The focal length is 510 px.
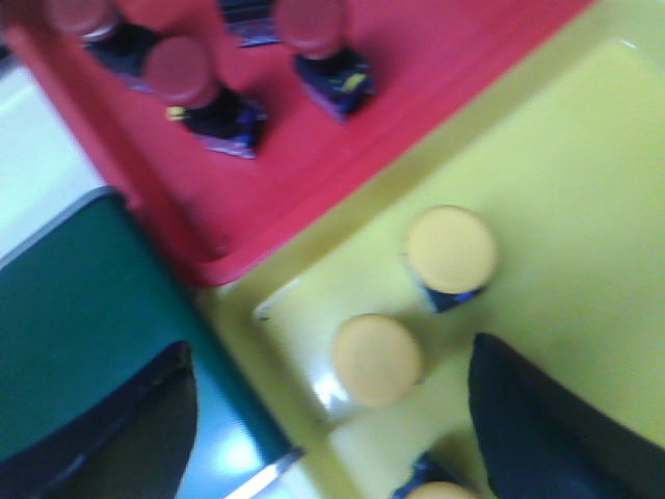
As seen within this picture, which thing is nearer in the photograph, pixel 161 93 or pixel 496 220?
pixel 161 93

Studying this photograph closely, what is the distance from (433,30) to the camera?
12.49 inches

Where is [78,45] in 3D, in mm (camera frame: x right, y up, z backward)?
(-174, 133, -357)

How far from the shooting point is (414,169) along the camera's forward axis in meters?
0.288

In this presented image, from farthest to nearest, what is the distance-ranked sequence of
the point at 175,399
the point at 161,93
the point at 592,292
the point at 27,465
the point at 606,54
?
the point at 606,54, the point at 592,292, the point at 161,93, the point at 175,399, the point at 27,465

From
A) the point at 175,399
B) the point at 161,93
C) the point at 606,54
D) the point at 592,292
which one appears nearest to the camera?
the point at 175,399

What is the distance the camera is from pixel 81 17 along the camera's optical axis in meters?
0.268

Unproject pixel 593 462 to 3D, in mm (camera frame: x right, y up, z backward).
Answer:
(35, -29, -68)

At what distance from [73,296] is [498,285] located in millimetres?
217

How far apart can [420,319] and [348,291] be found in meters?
0.043

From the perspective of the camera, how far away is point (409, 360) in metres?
0.208

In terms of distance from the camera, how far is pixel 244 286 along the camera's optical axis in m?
0.276

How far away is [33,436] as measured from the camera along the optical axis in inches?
9.10

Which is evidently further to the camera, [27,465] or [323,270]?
[323,270]

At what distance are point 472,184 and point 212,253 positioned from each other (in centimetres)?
15.7

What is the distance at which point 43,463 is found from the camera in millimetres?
69

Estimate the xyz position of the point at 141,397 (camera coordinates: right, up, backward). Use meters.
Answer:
(-0.032, -0.027, -0.087)

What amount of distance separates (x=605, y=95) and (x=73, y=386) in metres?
0.318

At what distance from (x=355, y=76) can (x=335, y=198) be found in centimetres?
6.7

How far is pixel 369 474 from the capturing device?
10.67 inches

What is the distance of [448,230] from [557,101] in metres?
0.139

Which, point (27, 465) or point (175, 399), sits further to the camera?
point (175, 399)

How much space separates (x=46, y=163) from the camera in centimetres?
34.5
